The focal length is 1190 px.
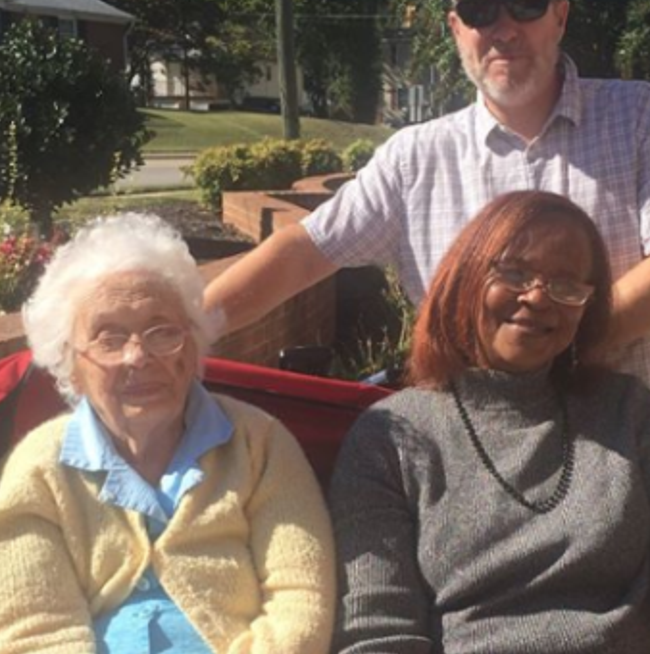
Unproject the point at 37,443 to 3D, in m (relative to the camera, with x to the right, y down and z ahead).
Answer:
(-0.51, 0.21, 2.19)

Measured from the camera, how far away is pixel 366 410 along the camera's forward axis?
2326 mm

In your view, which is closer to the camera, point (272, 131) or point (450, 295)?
point (450, 295)

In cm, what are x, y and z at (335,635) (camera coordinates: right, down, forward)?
(2, 54, 211)

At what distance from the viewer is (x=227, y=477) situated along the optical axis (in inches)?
85.6

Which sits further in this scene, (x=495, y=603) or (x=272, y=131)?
(x=272, y=131)

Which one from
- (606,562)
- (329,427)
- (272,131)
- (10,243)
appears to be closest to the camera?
(606,562)

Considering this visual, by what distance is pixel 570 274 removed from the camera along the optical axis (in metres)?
2.17

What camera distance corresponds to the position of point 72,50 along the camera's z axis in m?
8.40

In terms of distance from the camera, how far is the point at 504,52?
2381 mm

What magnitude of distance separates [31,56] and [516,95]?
6495mm

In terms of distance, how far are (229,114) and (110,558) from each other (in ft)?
135

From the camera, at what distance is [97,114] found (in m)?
8.35

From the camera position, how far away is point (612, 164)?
7.88 ft

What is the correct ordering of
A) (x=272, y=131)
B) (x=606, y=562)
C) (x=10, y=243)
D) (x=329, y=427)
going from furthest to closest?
(x=272, y=131) → (x=10, y=243) → (x=329, y=427) → (x=606, y=562)

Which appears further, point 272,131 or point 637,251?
point 272,131

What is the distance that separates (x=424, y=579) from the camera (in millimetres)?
2139

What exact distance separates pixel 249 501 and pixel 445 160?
853mm

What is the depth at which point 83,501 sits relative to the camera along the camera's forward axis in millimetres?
2141

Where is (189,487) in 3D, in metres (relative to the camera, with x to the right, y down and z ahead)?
(-0.24, 0.28, 2.14)

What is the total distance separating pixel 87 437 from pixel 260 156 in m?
8.56

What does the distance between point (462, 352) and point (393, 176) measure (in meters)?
0.53

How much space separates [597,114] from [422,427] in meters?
0.78
